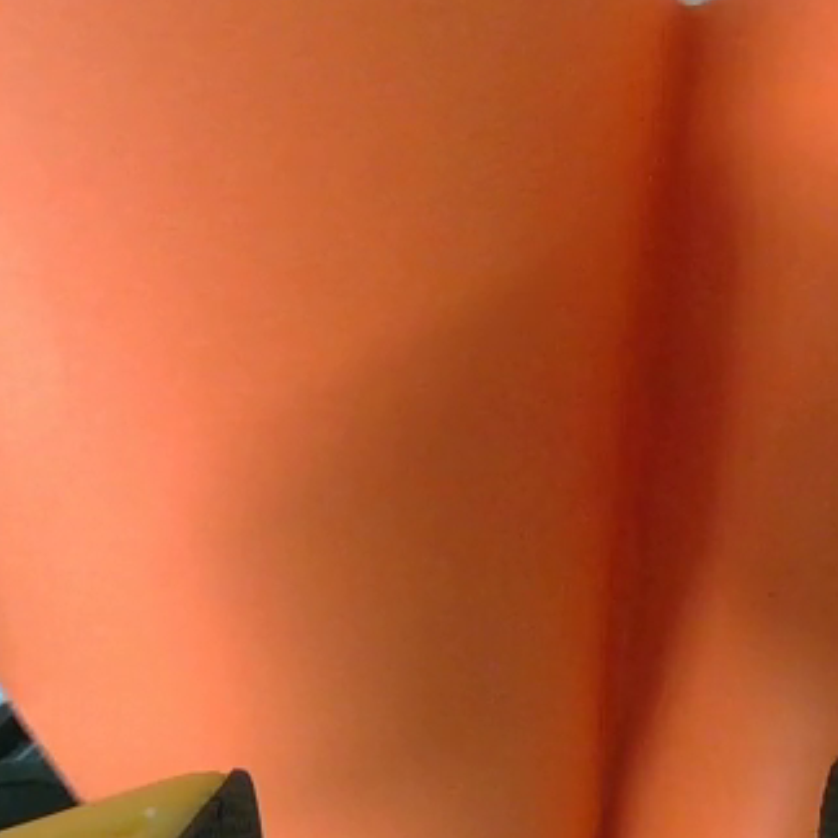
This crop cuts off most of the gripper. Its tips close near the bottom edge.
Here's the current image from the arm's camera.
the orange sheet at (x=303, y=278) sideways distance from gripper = 25 millimetres to the left
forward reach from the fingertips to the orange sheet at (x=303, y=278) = 37 millimetres
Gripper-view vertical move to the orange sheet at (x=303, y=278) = up
